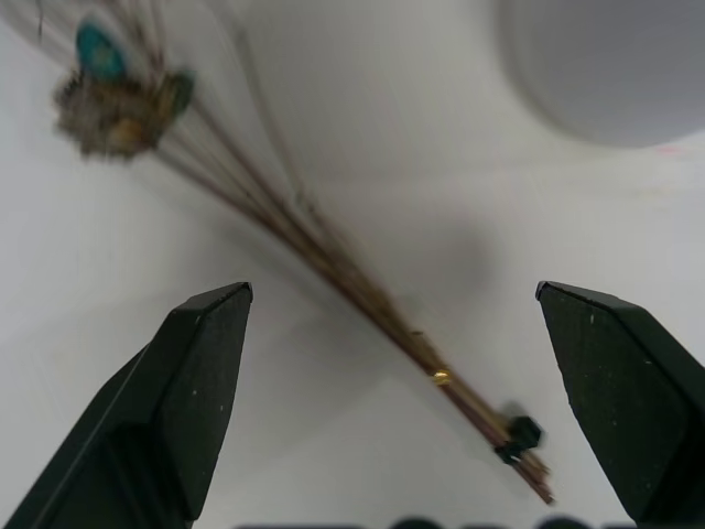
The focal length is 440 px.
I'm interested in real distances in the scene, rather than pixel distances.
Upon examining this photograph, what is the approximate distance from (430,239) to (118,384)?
92 millimetres

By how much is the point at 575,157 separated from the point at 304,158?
0.083 meters

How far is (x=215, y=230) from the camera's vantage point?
129 mm

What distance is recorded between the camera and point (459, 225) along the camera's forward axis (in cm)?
13.1

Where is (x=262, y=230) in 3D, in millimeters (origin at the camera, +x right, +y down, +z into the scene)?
(-27, -11, 129)

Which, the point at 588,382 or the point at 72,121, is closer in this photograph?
the point at 588,382

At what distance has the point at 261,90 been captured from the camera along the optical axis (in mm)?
131

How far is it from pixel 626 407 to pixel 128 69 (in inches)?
5.96

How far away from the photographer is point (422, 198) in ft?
0.431

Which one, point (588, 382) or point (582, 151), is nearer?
point (588, 382)

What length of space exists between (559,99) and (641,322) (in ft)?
0.288

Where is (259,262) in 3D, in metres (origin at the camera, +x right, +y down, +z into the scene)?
(-0.028, -0.001, 0.128)

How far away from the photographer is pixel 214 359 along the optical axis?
0.078 metres

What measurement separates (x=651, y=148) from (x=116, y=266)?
16.8cm

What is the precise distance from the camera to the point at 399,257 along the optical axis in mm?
130

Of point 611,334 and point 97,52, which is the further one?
point 97,52

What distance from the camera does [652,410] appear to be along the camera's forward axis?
65 mm

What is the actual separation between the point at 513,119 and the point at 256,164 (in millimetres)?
80

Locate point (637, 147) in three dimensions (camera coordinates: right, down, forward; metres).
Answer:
(0.088, -0.037, 0.133)

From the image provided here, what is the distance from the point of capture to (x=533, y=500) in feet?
0.422

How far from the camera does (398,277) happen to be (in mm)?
130
